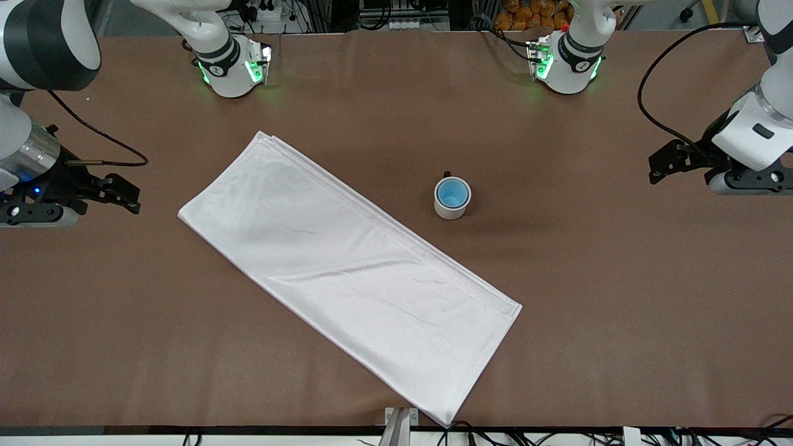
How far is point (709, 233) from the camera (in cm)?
109.7
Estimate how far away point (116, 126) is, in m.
1.26
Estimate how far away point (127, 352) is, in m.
1.02
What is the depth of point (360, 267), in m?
1.07
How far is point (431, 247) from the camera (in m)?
1.08
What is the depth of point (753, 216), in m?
1.11
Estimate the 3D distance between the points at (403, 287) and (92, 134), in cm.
105.6
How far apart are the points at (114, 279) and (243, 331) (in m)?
0.39
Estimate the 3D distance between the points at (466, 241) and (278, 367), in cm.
57.7
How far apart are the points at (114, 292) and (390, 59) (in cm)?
103.6
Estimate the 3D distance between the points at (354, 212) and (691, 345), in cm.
91.0
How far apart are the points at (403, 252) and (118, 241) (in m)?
0.79
